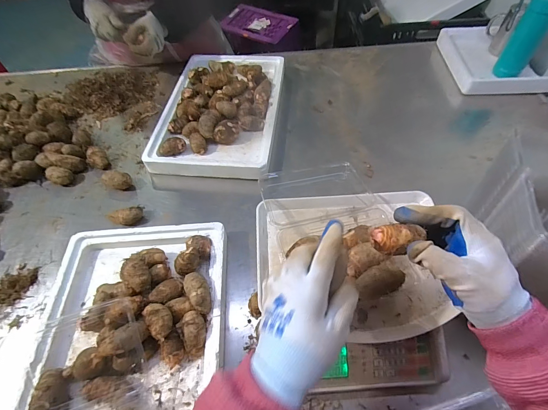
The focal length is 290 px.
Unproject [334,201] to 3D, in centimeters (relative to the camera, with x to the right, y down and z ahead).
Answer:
(10.5, -0.5, 51.0)

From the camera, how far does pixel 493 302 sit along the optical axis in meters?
0.256

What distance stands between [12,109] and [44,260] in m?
0.576

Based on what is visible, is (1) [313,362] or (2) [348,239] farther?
(2) [348,239]

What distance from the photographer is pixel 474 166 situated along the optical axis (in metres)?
0.712

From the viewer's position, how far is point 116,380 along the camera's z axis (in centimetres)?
44.4

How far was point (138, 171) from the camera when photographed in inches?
29.39

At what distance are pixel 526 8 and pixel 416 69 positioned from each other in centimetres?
28.4

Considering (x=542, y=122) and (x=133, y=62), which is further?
(x=133, y=62)

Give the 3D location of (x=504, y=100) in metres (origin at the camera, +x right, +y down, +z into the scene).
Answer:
(0.672, -0.306, 0.857)

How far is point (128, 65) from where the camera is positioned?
103.2 cm

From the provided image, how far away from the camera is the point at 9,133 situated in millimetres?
748

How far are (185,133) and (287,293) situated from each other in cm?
60.0

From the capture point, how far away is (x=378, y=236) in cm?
29.8

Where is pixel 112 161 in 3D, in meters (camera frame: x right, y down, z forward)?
(-0.418, -0.112, 0.759)

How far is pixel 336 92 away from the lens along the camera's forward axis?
902mm

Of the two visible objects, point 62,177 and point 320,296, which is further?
point 62,177

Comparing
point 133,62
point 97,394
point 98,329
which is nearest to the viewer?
point 97,394

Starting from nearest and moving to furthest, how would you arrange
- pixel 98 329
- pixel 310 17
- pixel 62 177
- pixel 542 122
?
pixel 98 329 → pixel 62 177 → pixel 542 122 → pixel 310 17

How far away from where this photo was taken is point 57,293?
51.9cm

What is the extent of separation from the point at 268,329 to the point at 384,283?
0.544ft

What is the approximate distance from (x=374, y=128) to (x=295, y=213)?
1.424 feet

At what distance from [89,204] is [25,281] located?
0.195 m
